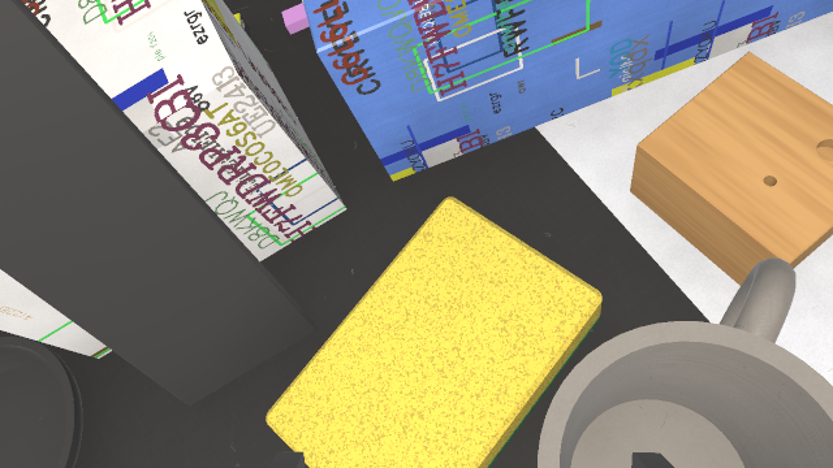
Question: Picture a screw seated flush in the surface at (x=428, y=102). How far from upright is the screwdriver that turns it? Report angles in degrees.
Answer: 90

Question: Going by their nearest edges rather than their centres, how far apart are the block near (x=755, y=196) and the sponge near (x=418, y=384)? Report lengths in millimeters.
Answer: 46

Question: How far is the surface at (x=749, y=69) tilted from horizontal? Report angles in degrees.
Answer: 0

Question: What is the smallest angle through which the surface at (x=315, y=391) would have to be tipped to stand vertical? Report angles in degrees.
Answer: 90

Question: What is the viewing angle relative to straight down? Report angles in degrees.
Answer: 27

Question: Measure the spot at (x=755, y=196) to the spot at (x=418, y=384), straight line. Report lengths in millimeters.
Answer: 132

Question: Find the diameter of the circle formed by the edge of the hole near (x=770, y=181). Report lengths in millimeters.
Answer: 4

